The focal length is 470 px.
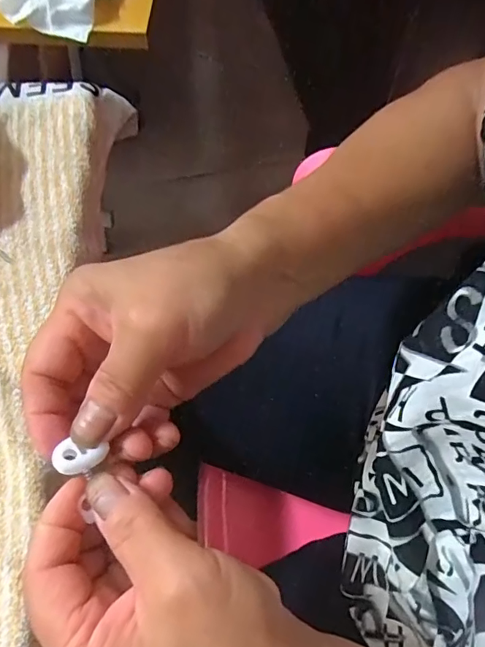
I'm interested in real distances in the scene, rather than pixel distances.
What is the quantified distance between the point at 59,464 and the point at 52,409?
0.02 meters

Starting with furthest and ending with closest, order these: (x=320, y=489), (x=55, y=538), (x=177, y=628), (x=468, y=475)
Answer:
(x=320, y=489), (x=468, y=475), (x=55, y=538), (x=177, y=628)

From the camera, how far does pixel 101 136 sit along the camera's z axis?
0.39m

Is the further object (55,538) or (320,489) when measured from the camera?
(320,489)

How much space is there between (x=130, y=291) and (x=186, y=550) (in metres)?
0.10

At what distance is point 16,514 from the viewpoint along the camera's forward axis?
0.796 ft

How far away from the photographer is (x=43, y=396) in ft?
0.63

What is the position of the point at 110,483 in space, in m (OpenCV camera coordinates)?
(-0.052, 0.063, 0.180)

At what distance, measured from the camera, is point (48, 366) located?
7.57 inches

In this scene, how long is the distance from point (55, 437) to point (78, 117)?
281mm

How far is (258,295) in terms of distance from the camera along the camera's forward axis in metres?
0.21

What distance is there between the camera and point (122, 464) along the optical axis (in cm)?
19.7

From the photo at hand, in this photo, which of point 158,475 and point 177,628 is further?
point 158,475

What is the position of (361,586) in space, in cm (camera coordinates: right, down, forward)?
(7.3, 16.2, 28.3)

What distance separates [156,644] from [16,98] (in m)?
0.40

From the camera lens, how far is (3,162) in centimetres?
34.9

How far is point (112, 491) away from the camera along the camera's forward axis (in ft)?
0.58

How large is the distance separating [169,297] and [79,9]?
0.37m

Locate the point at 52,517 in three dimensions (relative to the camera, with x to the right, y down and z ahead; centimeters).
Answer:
(-7.2, 7.3, 17.3)

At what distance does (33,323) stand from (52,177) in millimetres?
118

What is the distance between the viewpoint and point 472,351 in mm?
206

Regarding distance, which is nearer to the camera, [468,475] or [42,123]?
[468,475]

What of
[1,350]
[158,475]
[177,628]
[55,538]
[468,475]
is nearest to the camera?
[177,628]
